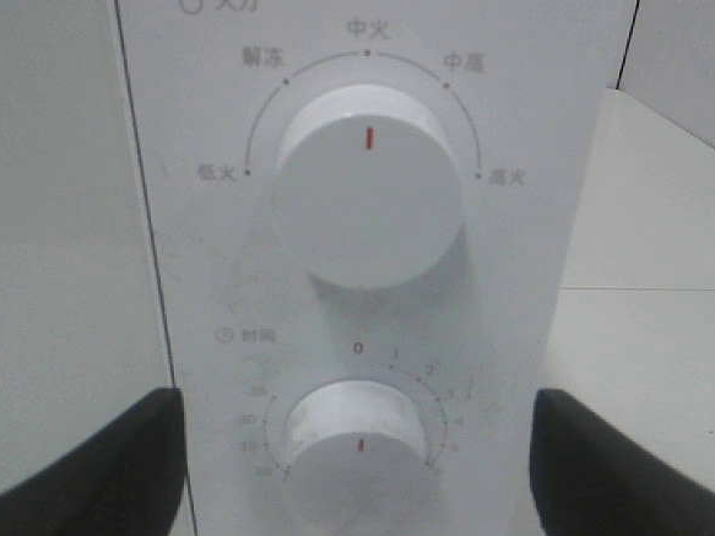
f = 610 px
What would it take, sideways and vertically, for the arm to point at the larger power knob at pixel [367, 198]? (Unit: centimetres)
right 0.1 centimetres, then up 4.3 centimetres

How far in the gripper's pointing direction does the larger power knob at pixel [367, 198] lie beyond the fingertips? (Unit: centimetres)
1.4 centimetres

